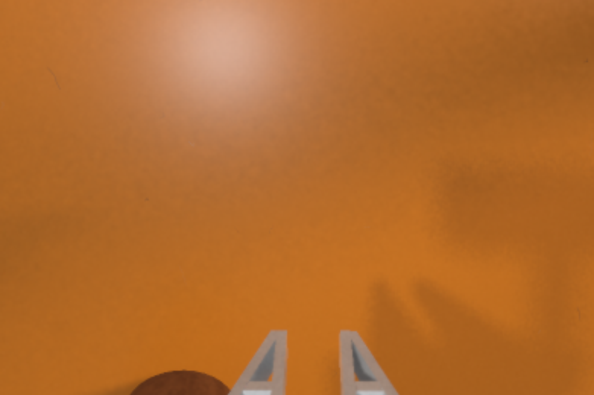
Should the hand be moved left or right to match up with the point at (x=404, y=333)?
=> right
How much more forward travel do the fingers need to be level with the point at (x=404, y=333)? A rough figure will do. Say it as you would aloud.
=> ninety-one millimetres
